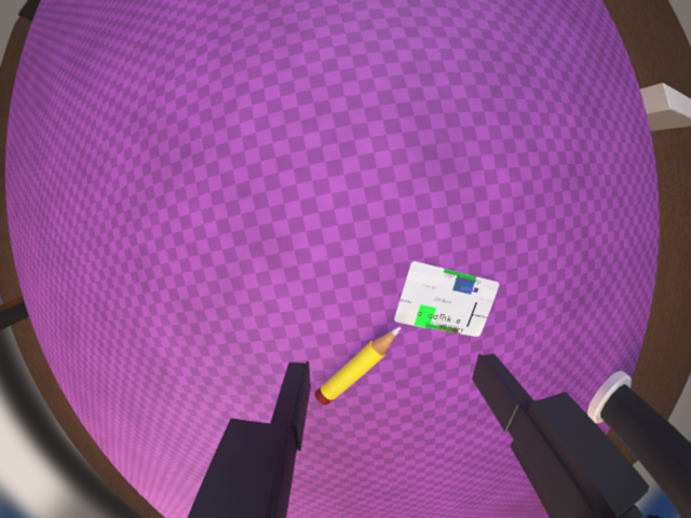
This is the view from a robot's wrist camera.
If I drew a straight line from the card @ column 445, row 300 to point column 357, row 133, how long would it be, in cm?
15 centimeters
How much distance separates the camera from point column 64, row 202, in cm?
21 centimeters
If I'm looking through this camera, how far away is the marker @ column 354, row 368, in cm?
22 centimeters
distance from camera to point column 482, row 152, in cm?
19 centimeters
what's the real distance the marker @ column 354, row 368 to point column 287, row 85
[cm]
24 centimeters
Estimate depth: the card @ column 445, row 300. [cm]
22 centimeters
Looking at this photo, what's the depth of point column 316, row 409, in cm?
25 centimeters
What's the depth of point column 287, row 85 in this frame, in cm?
19 centimeters
